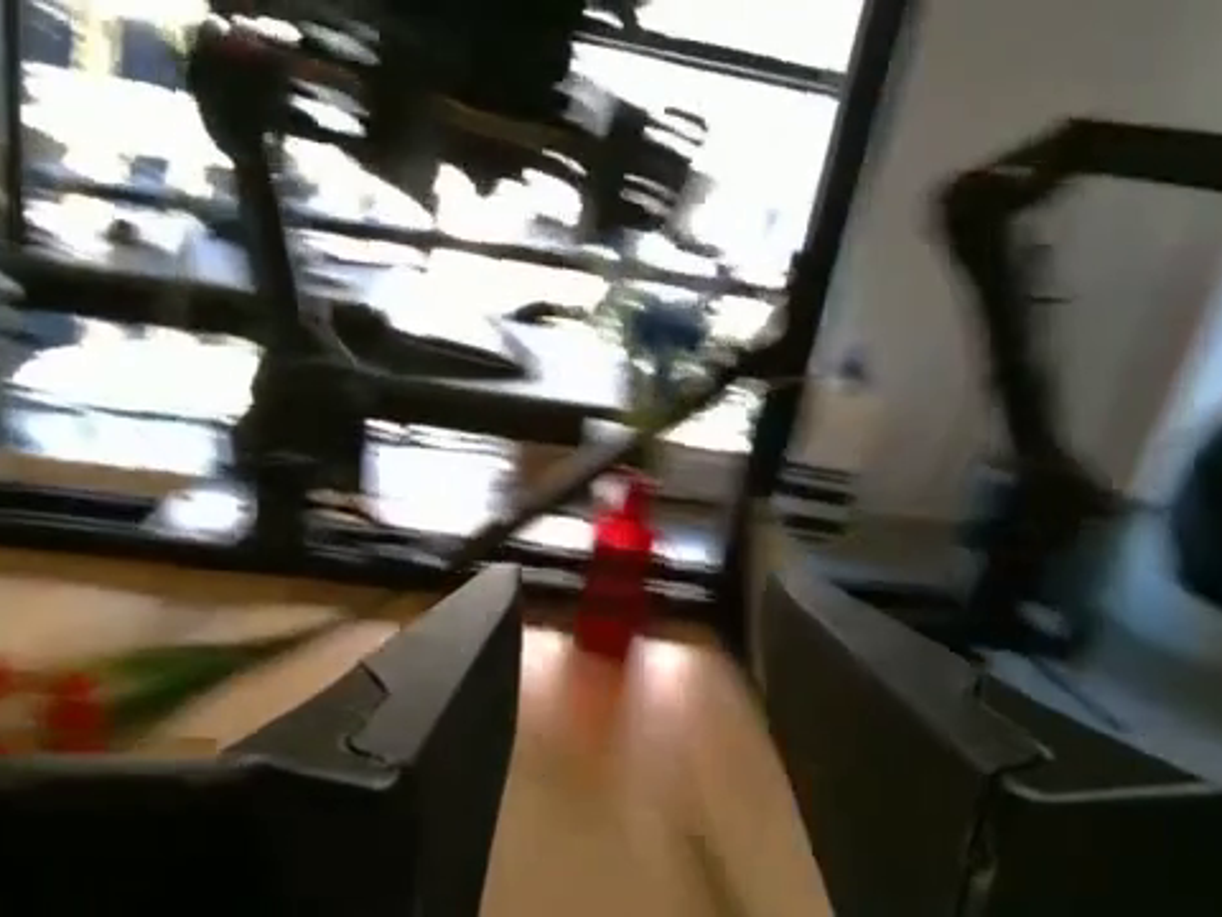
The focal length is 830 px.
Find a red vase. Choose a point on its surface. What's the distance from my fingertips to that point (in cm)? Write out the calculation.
Where the fingertips would meet: pixel (626, 610), depth ≈ 11.0 cm
Red vase: pixel (612, 612), depth ≈ 62.3 cm
Ahead = object depth − fingertip depth = 62.3 − 11.0 = 51.3 cm
Right of the fingertips ≈ 3.7 cm
Down from the fingertips ≈ 9.2 cm
Distance = √(ahead² + right² + down²) = √(51.3² + 3.7² + 9.2²) = 52.2 cm
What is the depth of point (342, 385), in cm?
59.7
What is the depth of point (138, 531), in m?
0.641
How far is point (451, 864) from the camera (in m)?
0.069
